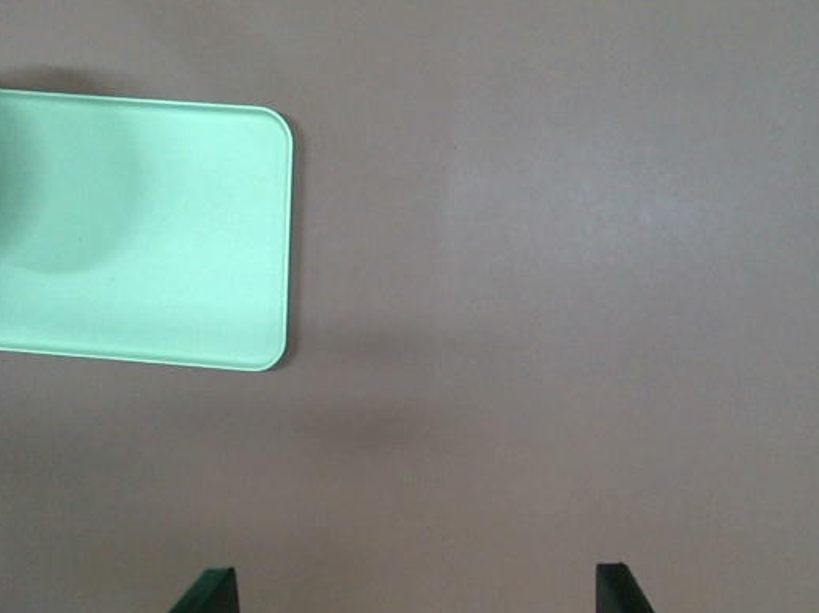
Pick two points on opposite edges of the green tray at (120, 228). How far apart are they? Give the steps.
Real size ≈ 26.8 cm
Edges: (114, 357), (131, 99)
Size in pixels = sqrt((131 - 114)^2 + (357 - 99)^2) = 259 px
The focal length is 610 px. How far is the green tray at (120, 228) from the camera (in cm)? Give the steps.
Distance = focal length * real size / size in pixels = 610 * 26.8 / 259 = 63.1 cm
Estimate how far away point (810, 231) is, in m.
0.596
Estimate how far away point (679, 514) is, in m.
0.651
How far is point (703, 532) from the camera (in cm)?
65.3
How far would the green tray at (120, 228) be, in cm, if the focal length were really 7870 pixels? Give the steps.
Distance = focal length * real size / size in pixels = 7870 * 26.8 / 259 = 814.3 cm
